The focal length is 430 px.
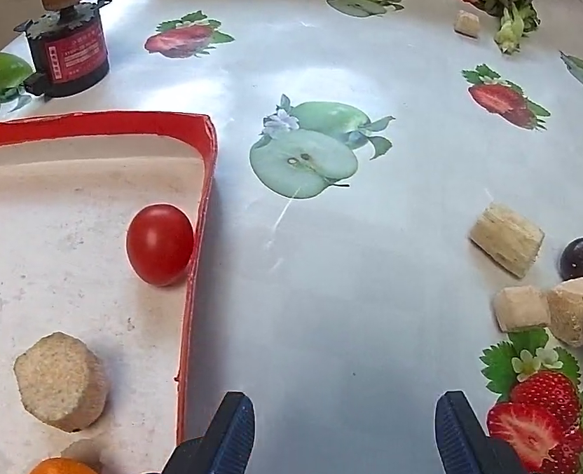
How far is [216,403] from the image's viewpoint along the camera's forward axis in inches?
6.27

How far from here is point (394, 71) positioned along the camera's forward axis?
31.7 centimetres

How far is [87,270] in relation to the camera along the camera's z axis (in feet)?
0.619

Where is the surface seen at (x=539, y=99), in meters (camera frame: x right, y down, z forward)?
(0.213, -0.129, 0.324)

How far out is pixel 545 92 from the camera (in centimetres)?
33.5

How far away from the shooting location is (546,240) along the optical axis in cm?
22.2

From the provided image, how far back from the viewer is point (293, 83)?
29.3 cm

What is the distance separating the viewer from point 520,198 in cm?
24.2

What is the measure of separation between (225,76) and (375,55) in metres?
0.124

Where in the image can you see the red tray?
(193, 280)

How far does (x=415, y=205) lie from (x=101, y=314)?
0.552 ft

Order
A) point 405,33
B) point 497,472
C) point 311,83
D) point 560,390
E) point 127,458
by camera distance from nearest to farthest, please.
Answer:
point 497,472, point 127,458, point 560,390, point 311,83, point 405,33

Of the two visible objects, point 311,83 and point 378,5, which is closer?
point 311,83

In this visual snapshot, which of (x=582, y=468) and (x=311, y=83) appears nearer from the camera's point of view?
(x=582, y=468)

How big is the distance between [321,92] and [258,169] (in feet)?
0.292

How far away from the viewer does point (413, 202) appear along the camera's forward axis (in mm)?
230

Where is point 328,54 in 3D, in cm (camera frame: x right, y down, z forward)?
(2.6, -14.7, 32.5)

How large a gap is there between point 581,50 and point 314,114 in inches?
16.64
